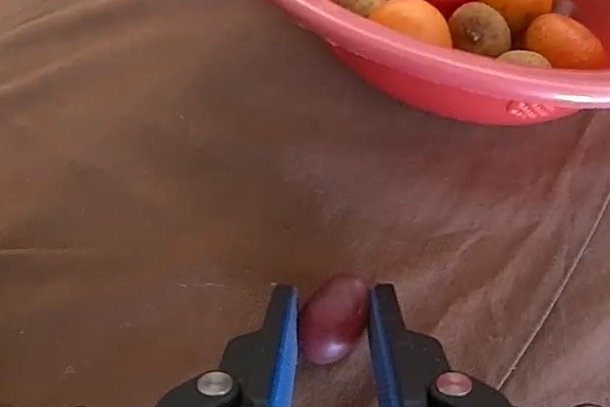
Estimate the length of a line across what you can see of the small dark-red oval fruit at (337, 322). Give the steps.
True size: about 1.7 cm
Endpoints: (308, 298), (358, 339)
Apparent size = sqrt((358 - 308)^2 + (339 - 298)^2) = 65 px
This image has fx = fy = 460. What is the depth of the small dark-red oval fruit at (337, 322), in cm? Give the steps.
Distance from the camera = focal length * true size / apparent size = 460 * 1.7 / 65 = 12.0 cm
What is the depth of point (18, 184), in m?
0.158
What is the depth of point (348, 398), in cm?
11.8
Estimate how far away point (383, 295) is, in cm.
11.0
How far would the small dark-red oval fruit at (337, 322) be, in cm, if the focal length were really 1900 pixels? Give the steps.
Distance from the camera = focal length * true size / apparent size = 1900 * 1.7 / 65 = 49.7 cm
